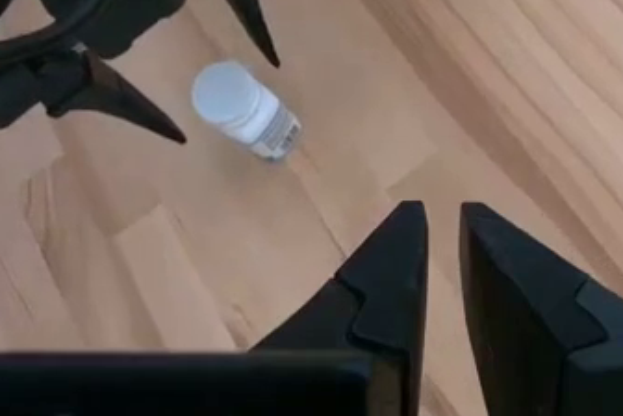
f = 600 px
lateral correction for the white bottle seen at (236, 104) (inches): left 4.0
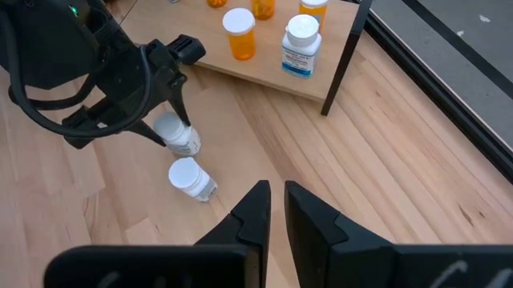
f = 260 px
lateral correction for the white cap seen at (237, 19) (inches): left 1.3
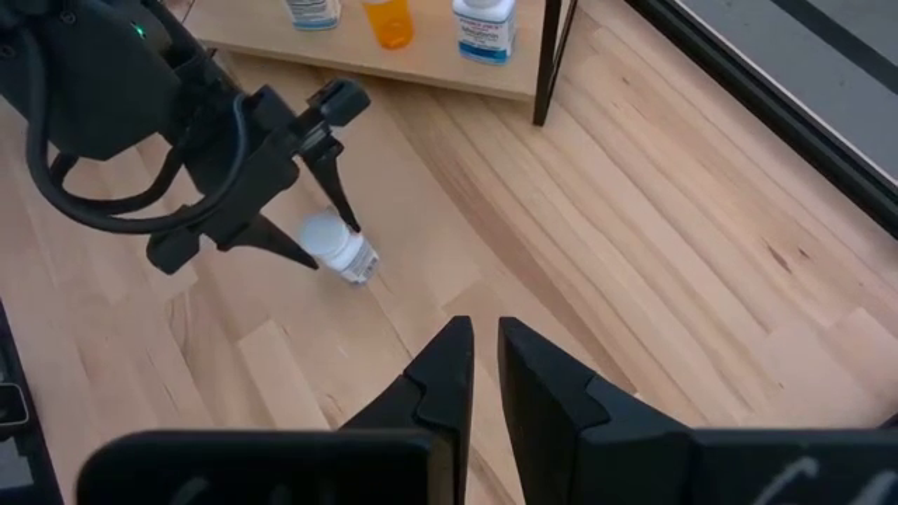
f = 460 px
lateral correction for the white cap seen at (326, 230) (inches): left 4.1
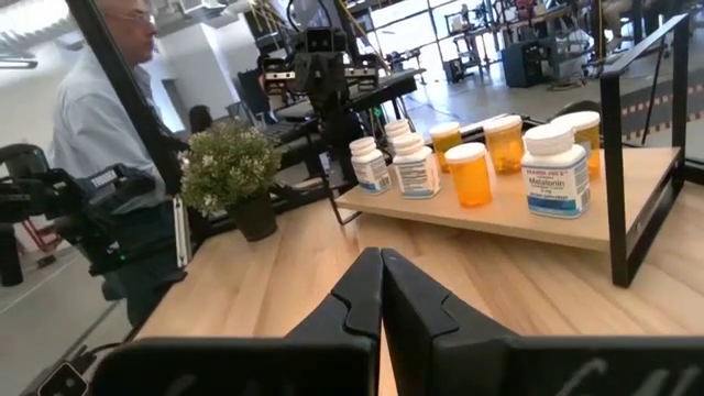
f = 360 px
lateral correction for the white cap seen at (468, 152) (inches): right 4.7
